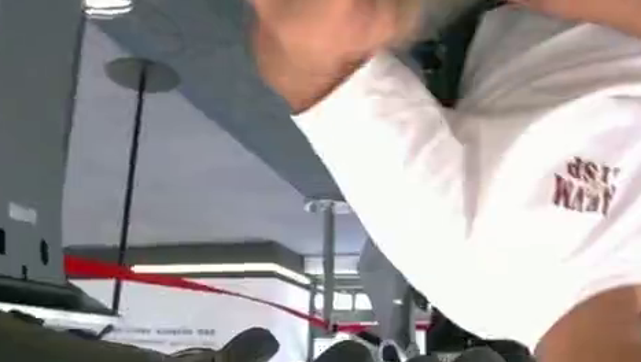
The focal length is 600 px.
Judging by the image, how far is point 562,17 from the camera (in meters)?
0.676

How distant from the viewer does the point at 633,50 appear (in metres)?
0.712

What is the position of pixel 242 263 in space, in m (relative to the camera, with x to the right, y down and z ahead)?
(-0.730, 0.781, 5.508)

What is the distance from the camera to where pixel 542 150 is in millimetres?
690

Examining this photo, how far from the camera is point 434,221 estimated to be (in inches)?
26.98

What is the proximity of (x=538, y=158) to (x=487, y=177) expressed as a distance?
0.203 feet

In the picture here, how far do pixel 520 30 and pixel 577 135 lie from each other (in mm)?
151

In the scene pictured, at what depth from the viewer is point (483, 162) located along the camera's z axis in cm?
70.0

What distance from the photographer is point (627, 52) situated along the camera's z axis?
712 mm

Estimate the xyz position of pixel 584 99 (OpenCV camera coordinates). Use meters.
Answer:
(0.305, -0.094, 0.696)

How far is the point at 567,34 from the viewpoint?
72.2 centimetres

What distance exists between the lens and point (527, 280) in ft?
2.282

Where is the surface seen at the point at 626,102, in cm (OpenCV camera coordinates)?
(35.9, -9.2, 70.4)

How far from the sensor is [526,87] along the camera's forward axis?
72.5 cm
